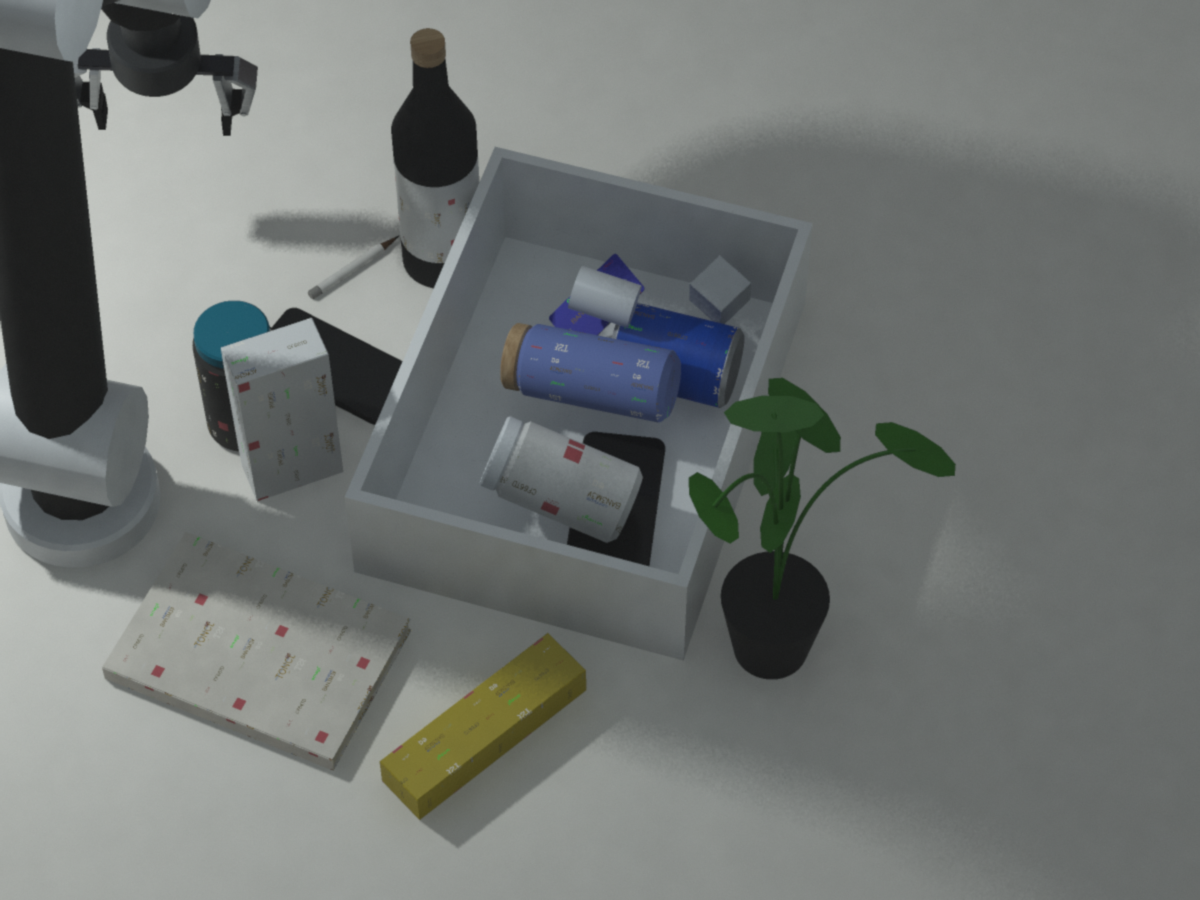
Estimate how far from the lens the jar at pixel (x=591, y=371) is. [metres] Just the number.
2.62
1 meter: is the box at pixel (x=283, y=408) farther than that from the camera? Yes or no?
Yes.
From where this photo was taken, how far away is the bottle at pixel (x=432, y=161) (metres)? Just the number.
2.64
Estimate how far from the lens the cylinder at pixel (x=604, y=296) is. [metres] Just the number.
2.64
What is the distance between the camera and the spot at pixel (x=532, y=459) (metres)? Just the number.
2.56
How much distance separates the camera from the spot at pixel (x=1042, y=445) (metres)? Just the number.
2.69
